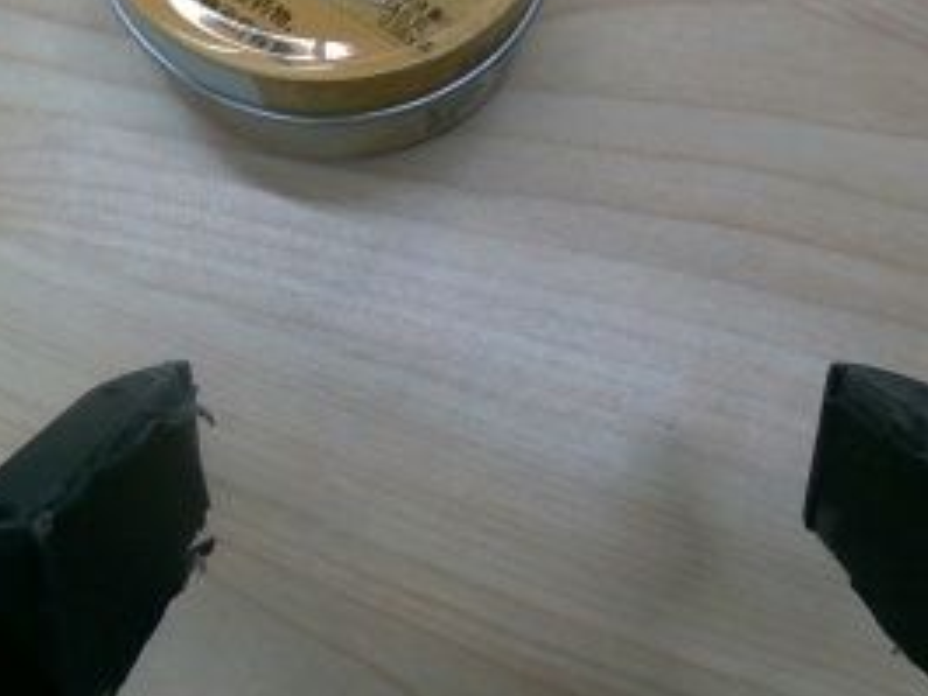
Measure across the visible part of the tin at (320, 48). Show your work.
True span ≈ 5.4 cm
Edges: (141, 48), (513, 48)
Span in the image = 513 − 141 = 372 px
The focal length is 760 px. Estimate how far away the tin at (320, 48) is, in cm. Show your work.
Distance = focal length × true span / span in the image = 760 × 5.4 / 372 = 11.0 cm
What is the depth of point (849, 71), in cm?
13.4
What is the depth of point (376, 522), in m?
0.113
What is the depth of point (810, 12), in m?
0.136
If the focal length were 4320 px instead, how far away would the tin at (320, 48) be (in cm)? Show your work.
Distance = focal length × true span / span in the image = 4320 × 5.4 / 372 = 62.7 cm
